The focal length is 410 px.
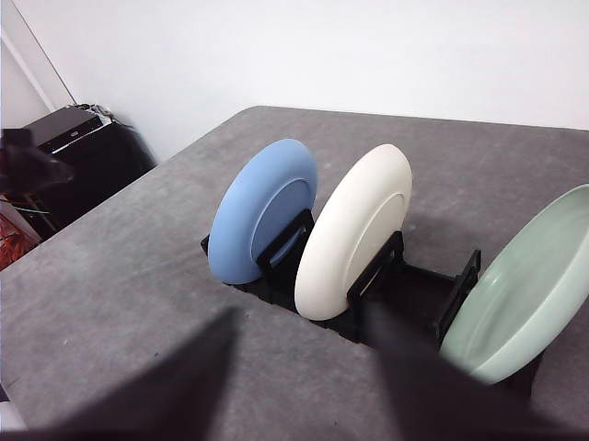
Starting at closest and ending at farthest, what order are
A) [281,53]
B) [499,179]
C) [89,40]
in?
[499,179], [281,53], [89,40]

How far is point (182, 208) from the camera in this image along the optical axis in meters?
0.797

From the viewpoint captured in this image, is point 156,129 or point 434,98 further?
point 156,129

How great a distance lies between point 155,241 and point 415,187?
0.451 meters

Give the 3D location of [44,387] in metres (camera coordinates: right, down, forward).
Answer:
(-0.330, 0.215, 0.533)

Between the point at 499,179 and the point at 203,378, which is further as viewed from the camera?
the point at 499,179

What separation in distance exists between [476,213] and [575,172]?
151mm

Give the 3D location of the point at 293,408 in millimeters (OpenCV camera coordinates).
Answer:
(-9, 189, 418)

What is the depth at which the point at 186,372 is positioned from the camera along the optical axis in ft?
0.278

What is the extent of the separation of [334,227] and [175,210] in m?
0.518

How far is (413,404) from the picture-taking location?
84 millimetres

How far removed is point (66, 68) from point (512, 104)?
1831mm

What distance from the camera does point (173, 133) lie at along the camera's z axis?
1.533 m

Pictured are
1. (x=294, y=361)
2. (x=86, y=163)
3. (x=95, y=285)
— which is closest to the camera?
(x=294, y=361)

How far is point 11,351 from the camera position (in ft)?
1.985

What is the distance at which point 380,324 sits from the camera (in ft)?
0.359

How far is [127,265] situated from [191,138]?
0.853 m

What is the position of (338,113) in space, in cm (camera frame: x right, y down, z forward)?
(8.0, -23.8, 93.4)

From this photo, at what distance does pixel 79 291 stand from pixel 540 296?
0.659 meters

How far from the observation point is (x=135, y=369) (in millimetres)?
515

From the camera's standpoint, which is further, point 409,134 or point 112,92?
point 112,92

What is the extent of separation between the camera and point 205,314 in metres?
0.557

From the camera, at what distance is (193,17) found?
1.059 m
